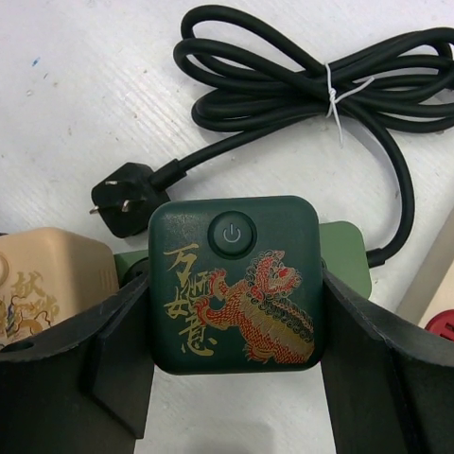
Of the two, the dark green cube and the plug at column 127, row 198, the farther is the plug.
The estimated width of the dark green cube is 2.1 inches.
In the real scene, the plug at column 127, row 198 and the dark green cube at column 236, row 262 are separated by 3.9 inches, point to point.
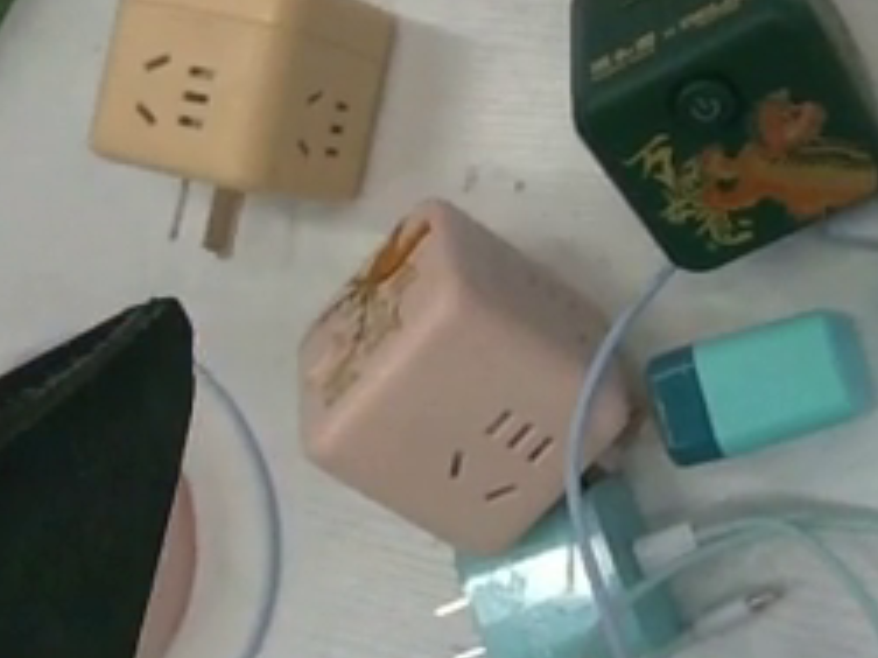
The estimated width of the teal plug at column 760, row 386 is 1.0 inches.
